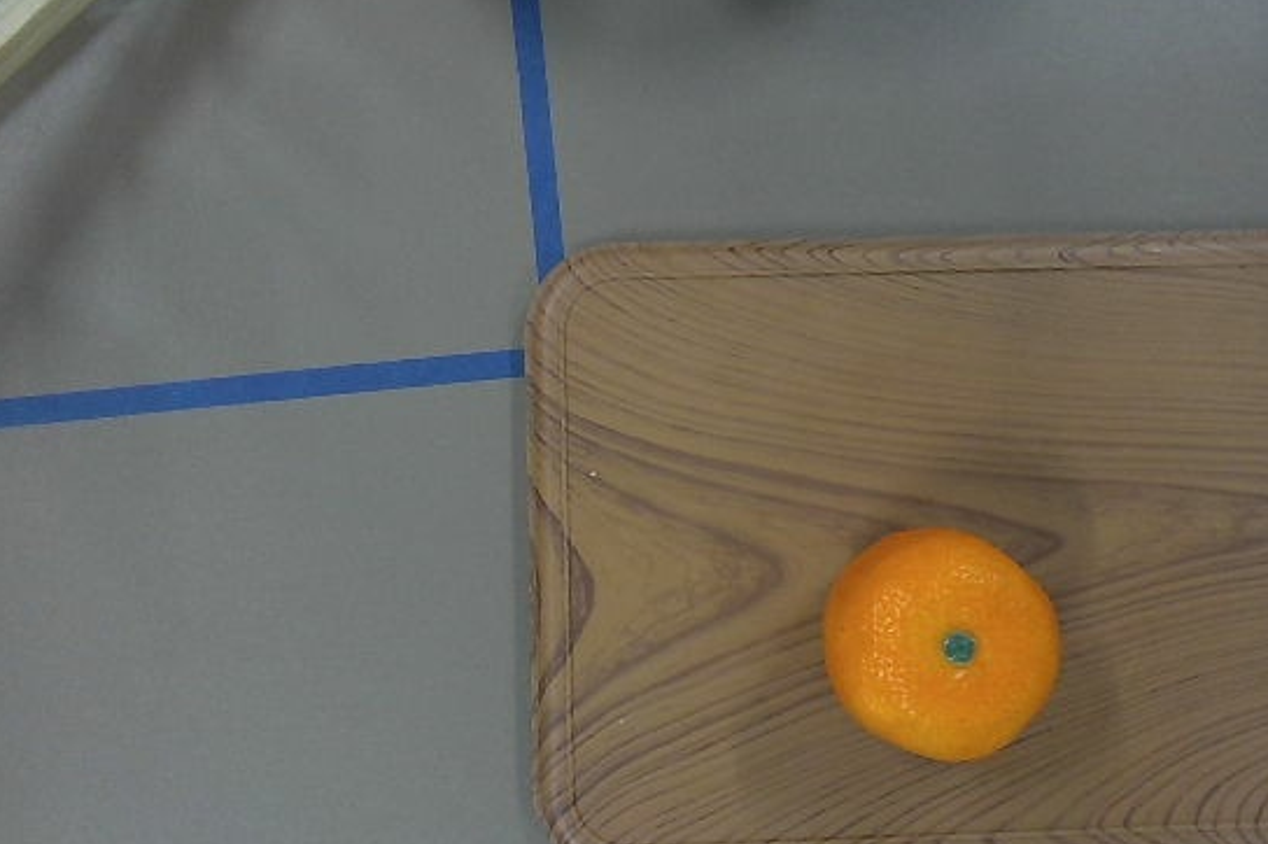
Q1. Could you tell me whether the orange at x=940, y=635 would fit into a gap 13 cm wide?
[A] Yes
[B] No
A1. A

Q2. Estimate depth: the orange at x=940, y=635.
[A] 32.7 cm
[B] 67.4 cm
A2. A

